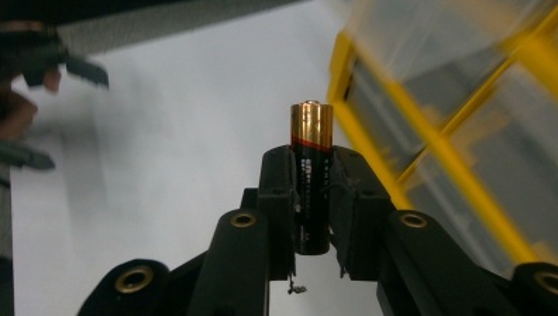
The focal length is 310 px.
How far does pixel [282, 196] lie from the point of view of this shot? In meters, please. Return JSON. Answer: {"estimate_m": 0.074}
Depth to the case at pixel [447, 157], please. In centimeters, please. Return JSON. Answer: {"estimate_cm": 23.3}
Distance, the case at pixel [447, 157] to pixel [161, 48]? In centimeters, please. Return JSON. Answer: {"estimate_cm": 39.6}
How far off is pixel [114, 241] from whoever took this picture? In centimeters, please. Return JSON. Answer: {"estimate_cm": 31.3}
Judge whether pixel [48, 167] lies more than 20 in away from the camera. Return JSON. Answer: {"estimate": false}
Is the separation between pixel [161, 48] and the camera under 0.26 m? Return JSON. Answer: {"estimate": false}
